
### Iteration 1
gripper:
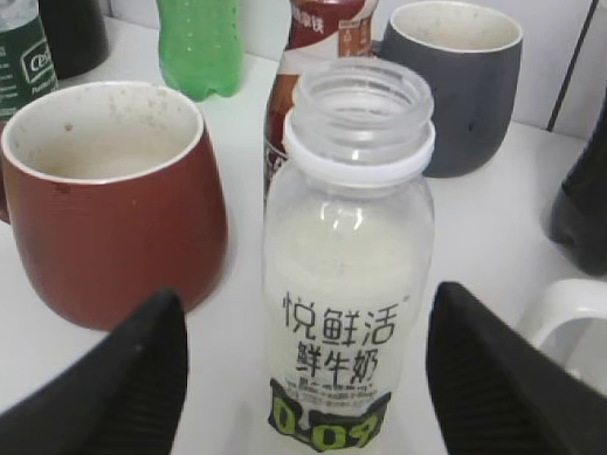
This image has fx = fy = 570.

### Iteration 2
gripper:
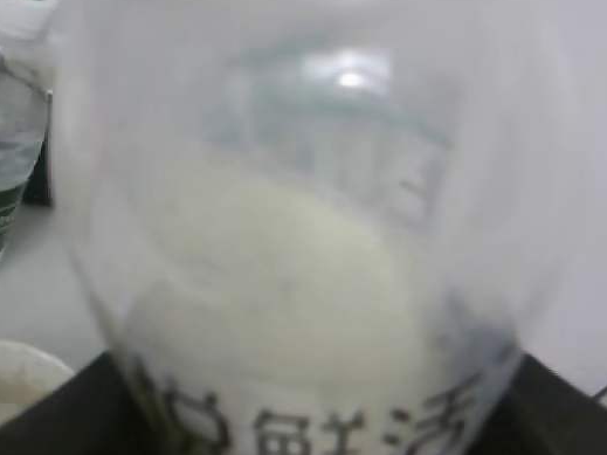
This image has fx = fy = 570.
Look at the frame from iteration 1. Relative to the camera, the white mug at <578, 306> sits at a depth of 0.184 m.
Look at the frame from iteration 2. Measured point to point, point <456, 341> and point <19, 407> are 0.212 m apart.
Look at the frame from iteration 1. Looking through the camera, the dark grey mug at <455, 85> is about 0.307 m away.
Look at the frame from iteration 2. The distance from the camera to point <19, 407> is 0.244 m.
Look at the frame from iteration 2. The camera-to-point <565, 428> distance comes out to 0.071 m.
